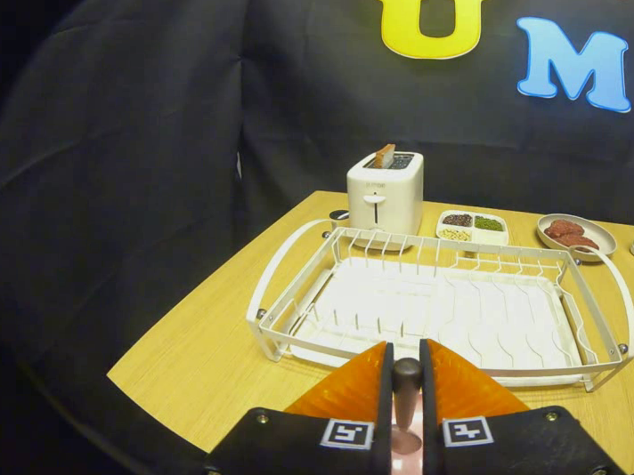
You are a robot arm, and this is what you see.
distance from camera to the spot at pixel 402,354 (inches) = 12.2
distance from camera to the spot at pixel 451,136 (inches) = 27.6
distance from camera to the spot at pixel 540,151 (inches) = 23.5
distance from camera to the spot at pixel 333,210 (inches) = 31.6
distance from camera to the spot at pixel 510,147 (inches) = 25.0
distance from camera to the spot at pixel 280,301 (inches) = 13.5
